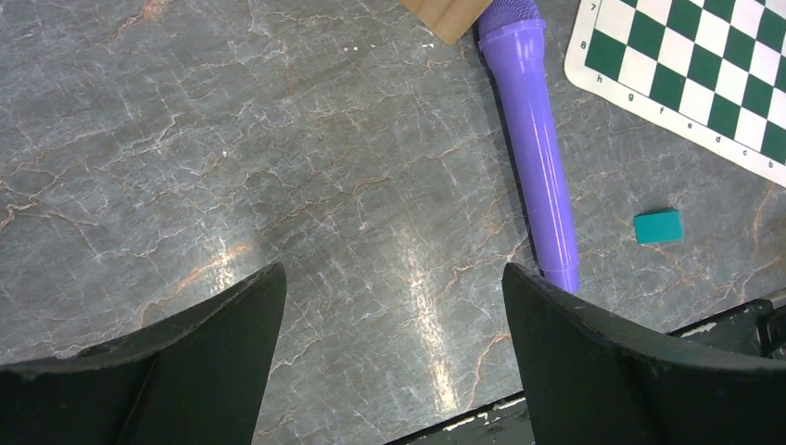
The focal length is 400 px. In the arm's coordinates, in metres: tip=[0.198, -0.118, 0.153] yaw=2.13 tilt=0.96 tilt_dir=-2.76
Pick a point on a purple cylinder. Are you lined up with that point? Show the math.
Purple cylinder: at (512, 45)
Where the gripper would land if it went straight down: (344, 261)
Offset right in the image ≈ 0.112 m
Offset up in the image ≈ 0.155 m
Image right, in the arm's axes = (cos(yaw), sin(yaw)) = (cos(2.13), sin(2.13)) = (-0.531, 0.848)
Image up, in the arm's axes = (-sin(yaw), cos(yaw)) = (-0.848, -0.531)
Move = offset right · image right + offset up · image up = 0.112 · (-0.531, 0.848) + 0.155 · (-0.848, -0.531) = (-0.191, 0.013) m
New position = tip + move = (0.198, -0.118) + (-0.191, 0.013) = (0.007, -0.105) m
Distance to move = √((-0.191)² + 0.013²) = 0.191 m
Lined up (within 0.02 m)? 0.191 ≥ 0.02, so no
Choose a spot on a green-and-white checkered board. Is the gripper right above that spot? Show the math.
Green-and-white checkered board: at (680, 59)
Where the gripper would land if it went straight down: (344, 261)
Offset right in the image ≈ 0.317 m
Offset up in the image ≈ 0.188 m
Image right, in the arm's axes = (cos(yaw), sin(yaw)) = (cos(2.13), sin(2.13)) = (-0.531, 0.848)
Image up, in the arm's axes = (-sin(yaw), cos(yaw)) = (-0.848, -0.531)
Move = offset right · image right + offset up · image up = 0.317 · (-0.531, 0.848) + 0.188 · (-0.848, -0.531) = (-0.328, 0.169) m
New position = tip + move = (0.198, -0.118) + (-0.328, 0.169) = (-0.130, 0.051) m
Distance to move = √((-0.328)² + 0.169²) = 0.369 m
Lined up (within 0.02 m)? 0.369 ≥ 0.02, so no
